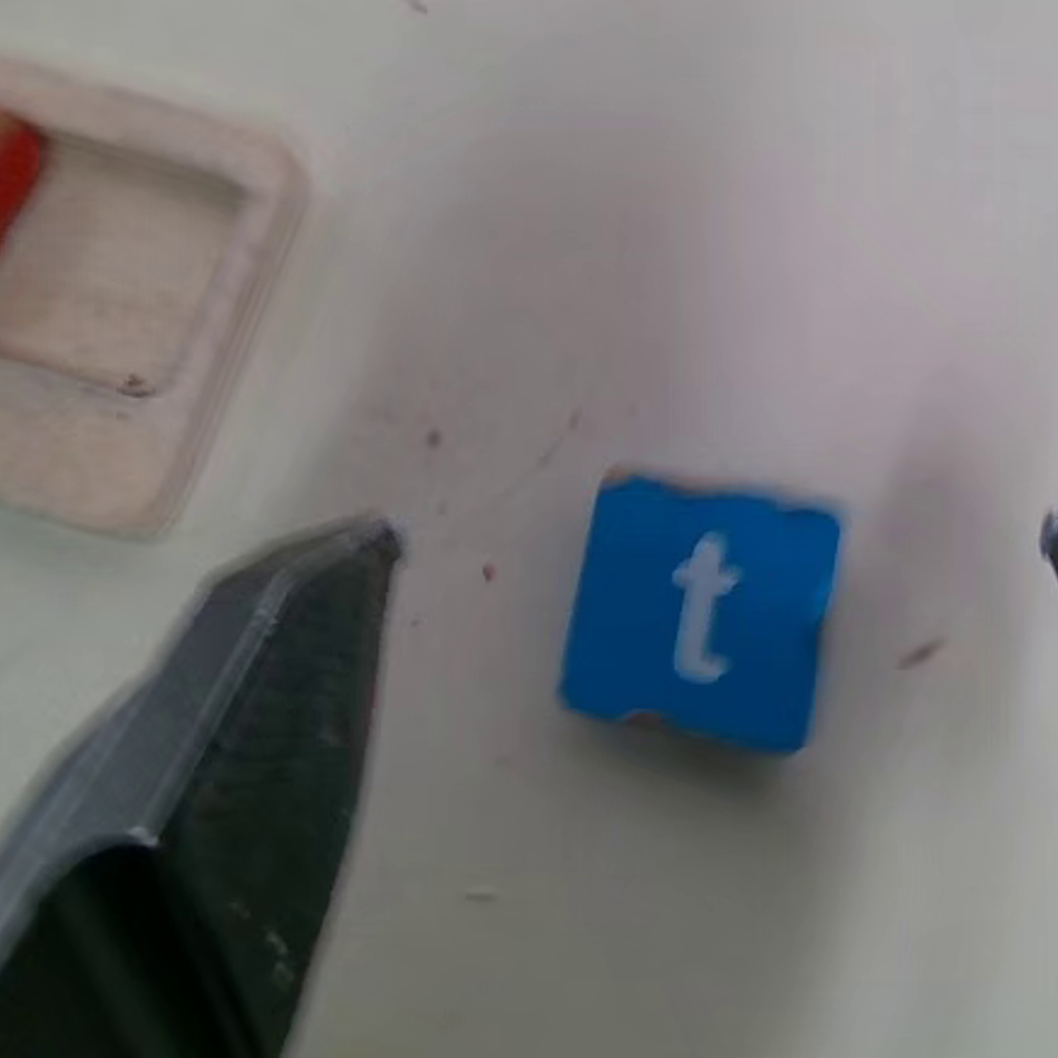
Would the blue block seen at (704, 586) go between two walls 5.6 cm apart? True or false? True
